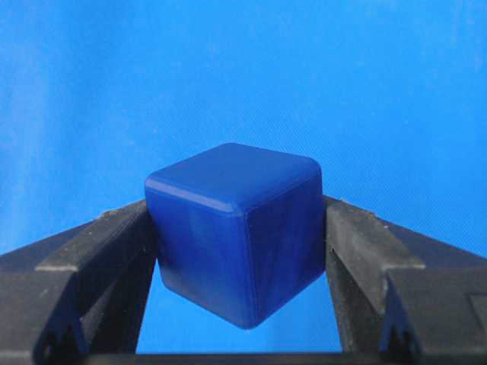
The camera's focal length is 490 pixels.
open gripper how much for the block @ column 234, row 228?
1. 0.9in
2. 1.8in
2

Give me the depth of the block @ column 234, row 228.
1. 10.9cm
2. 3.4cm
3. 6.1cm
1

